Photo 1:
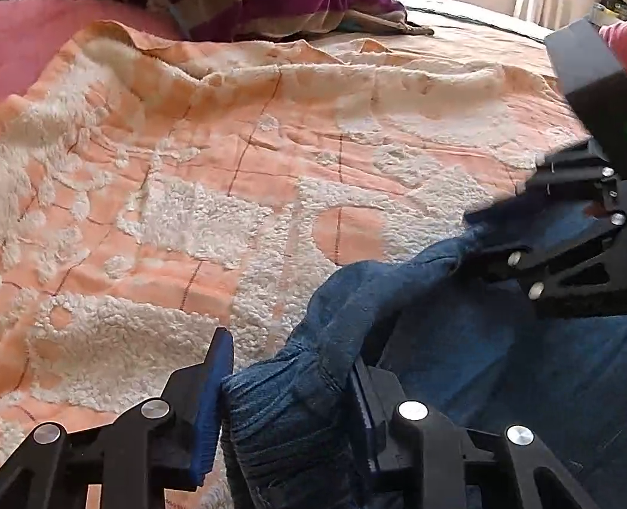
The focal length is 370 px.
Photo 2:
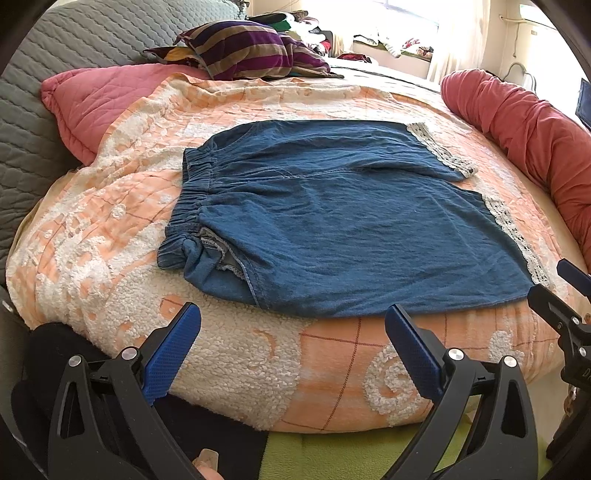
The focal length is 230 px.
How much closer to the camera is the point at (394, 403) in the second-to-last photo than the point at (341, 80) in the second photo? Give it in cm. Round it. 63 cm
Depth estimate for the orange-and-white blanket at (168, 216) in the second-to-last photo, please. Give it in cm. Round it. 23 cm
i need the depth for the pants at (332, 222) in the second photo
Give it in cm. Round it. 22 cm
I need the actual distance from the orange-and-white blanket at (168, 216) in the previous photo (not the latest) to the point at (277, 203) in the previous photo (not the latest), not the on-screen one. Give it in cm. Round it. 8 cm
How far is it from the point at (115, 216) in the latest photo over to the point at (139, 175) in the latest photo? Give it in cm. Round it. 9 cm
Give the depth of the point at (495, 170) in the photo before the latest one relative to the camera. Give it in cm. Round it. 30 cm
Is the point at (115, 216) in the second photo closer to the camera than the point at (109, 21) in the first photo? yes
